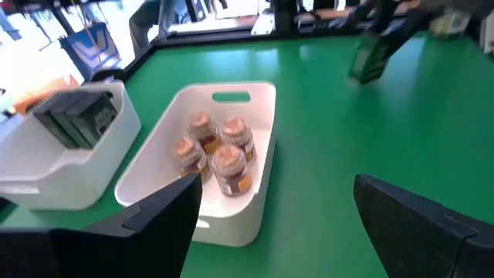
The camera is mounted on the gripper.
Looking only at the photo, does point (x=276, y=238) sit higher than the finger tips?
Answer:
No.
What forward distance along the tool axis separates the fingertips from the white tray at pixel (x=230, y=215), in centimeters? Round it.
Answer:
It's 7 centimeters.
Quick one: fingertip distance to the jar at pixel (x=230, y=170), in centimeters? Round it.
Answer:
The gap is 17 centimeters.
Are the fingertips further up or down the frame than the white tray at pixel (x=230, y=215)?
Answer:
In the frame, the fingertips appear further up.
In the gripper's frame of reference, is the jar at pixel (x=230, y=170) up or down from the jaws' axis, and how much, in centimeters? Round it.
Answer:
It's 7 centimeters down in the gripper's frame.
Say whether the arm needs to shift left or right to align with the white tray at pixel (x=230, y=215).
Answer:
Left, no doubt.
